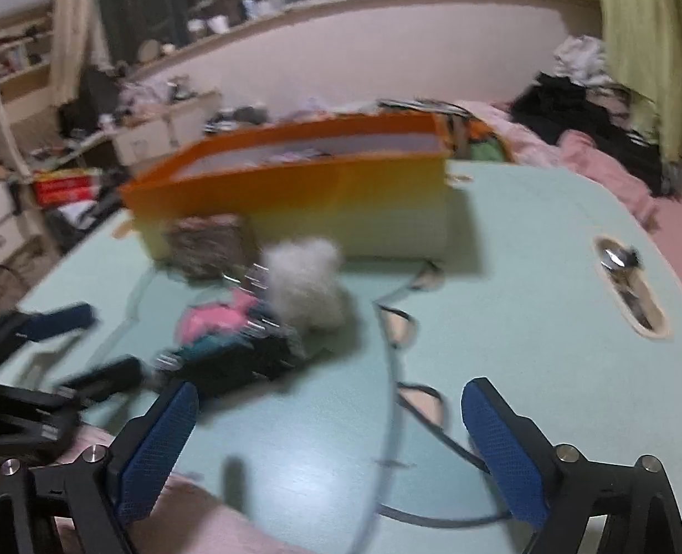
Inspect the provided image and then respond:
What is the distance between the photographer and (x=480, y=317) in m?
0.174

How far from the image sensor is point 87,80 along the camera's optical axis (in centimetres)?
140.4

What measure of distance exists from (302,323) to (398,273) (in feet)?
0.267

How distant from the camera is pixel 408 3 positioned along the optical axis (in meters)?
1.022

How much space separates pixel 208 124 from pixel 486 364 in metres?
1.641

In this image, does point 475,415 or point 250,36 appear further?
point 250,36

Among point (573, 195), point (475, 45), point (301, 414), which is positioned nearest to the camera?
point (301, 414)

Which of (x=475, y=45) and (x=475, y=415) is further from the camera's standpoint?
(x=475, y=45)

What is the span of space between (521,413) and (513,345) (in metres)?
0.039

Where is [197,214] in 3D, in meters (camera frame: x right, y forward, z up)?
(-0.101, 0.225, 0.045)

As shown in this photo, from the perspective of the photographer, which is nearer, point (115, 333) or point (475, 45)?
point (115, 333)

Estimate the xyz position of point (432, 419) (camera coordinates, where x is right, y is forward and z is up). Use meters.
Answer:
(0.039, 0.131, -0.059)

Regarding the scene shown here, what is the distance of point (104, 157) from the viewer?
1.507 metres

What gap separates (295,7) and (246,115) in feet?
1.873

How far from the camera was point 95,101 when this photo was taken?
1480 millimetres

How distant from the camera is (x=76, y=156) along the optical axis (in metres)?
1.465

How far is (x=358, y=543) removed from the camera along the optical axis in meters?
0.092

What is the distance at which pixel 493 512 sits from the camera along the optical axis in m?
0.092

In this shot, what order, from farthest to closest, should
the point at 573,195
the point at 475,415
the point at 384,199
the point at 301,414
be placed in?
the point at 573,195
the point at 384,199
the point at 301,414
the point at 475,415

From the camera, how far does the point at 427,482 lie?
10.8cm

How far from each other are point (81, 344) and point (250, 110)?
1.503 meters

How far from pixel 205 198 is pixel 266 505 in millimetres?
188

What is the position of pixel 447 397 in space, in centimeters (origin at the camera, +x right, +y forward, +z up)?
(4.7, 13.8, -5.2)
